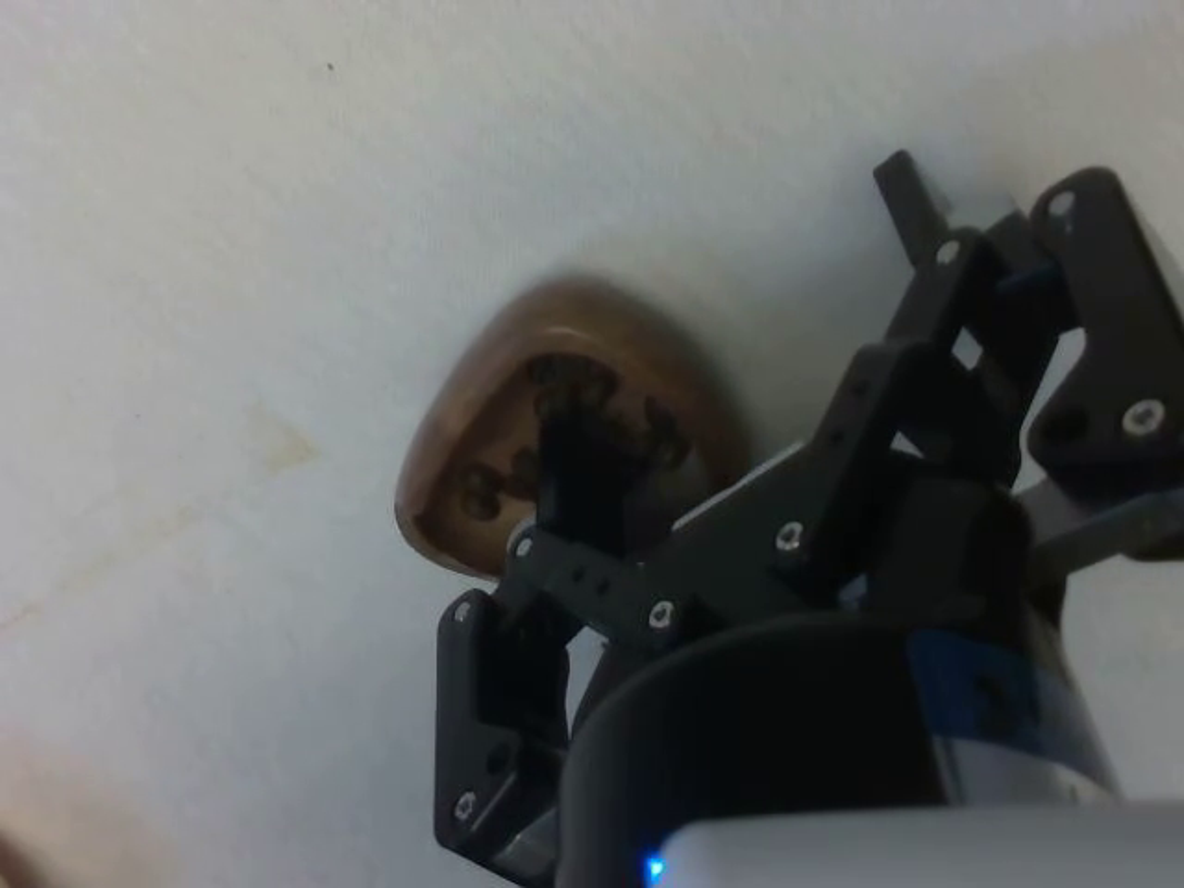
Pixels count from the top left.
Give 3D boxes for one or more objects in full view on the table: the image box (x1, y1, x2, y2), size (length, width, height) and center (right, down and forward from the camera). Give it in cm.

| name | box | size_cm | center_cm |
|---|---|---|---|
| brown bowl | [394, 278, 749, 577] | [9.0, 6.6, 2.7] | [-1.3, -0.2, 27.4] |

